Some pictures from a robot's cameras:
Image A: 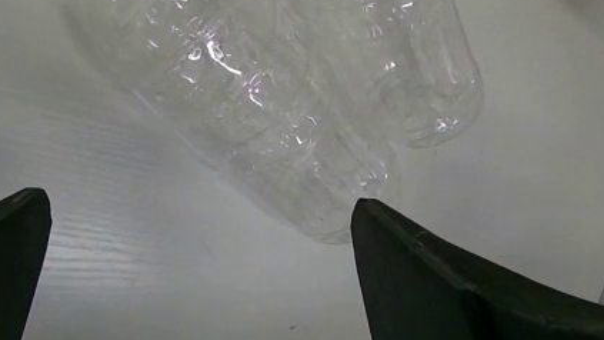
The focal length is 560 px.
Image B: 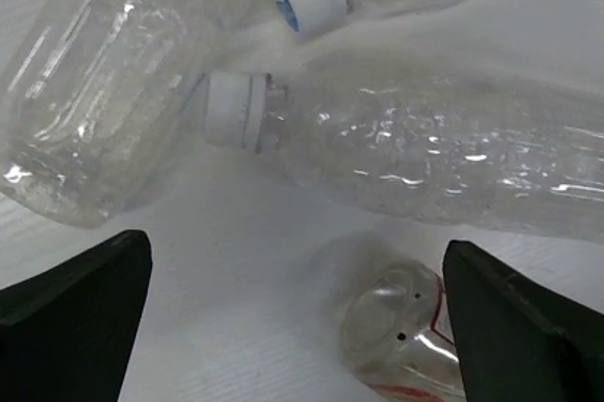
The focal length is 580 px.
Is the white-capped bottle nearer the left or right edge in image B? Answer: right
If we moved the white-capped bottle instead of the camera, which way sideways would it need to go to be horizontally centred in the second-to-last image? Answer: right
